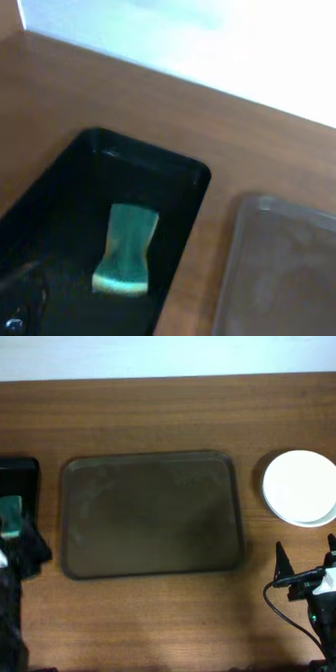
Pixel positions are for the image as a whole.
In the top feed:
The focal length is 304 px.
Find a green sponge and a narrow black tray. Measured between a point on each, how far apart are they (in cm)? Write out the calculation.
Green sponge: at (125, 251), depth ≈ 31.6 cm
Narrow black tray: at (48, 232), depth ≈ 34.4 cm
Offset in the image plane ≈ 9.6 cm
Depth offset = 34.4 − 31.6 = 2.8 cm
Straight-line distance = √(offset in the image plane² + depth offset²) = √(9.6² + 2.8²) = 10.0 cm
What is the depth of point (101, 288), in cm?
29.9
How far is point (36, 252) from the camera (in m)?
0.327
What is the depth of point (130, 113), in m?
0.515
